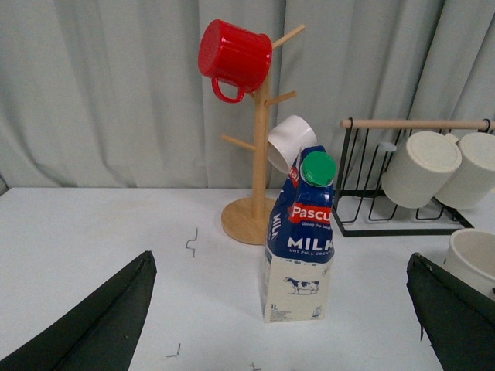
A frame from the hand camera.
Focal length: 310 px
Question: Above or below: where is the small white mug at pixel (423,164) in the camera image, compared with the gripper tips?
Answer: Above.

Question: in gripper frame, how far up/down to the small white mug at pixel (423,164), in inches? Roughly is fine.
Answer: 4 inches down.

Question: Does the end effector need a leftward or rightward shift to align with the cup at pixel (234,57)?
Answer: Left.

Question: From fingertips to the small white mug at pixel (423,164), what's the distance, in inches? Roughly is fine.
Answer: 15 inches.

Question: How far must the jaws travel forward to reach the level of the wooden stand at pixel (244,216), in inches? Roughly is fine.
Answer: 14 inches.

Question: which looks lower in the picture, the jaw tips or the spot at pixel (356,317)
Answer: The spot at pixel (356,317).

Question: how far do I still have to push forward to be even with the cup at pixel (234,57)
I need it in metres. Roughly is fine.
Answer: 0.30 metres.

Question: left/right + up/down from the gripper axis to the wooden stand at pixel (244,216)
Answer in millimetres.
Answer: 13 millimetres to the left and 236 millimetres down.

